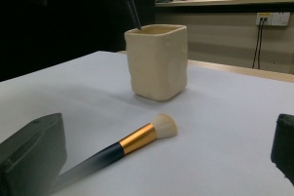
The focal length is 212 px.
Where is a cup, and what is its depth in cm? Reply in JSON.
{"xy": [157, 62], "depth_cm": 31.1}
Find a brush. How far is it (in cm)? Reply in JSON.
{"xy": [130, 143], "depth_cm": 24.3}
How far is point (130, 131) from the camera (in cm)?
28.9
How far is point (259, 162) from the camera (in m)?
0.22
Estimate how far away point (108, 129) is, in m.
0.30
